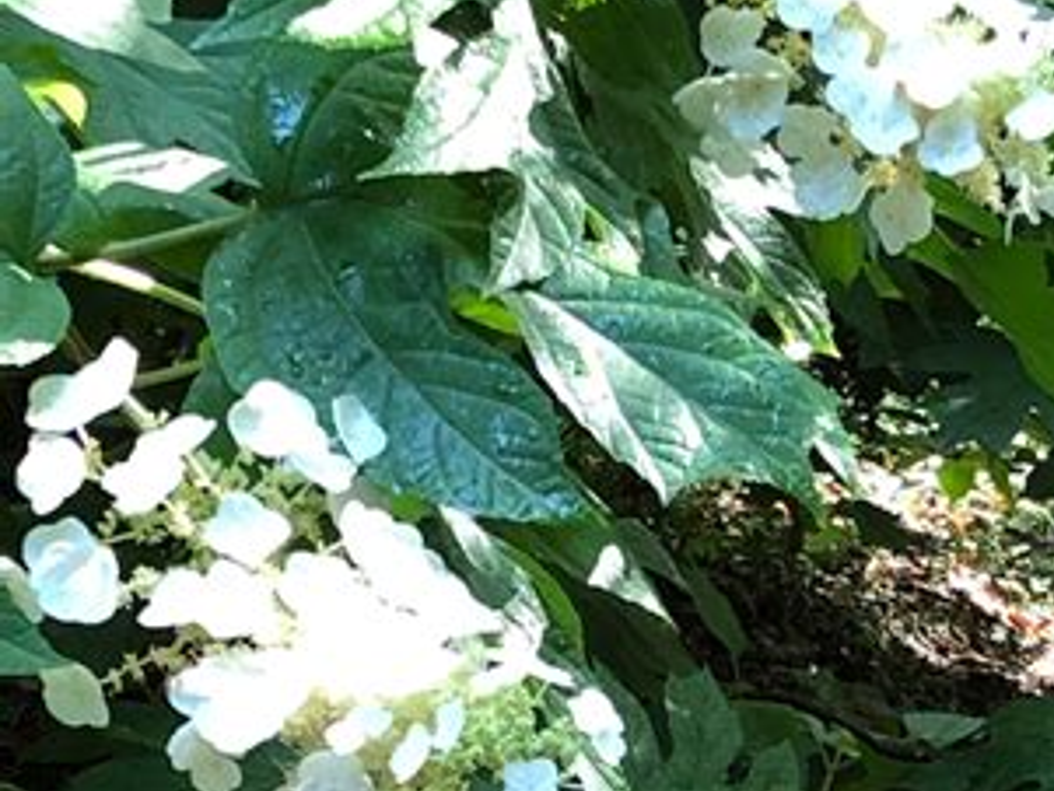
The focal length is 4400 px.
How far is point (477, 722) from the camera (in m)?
1.544
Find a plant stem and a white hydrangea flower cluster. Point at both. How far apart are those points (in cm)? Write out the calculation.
Plant stem: at (159, 239), depth: about 168.8 cm
White hydrangea flower cluster: at (870, 40), depth: about 170.2 cm
Gap in the image plane: about 28.4 cm
Depth gap = 170.2 - 168.8 = 1.4 cm
Straight-line distance = sqrt(gap in the image plane^2 + depth gap^2) = sqrt(28.4^2 + 1.4^2) = 28.4 cm
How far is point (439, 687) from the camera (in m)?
1.529
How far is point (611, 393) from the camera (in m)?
1.642
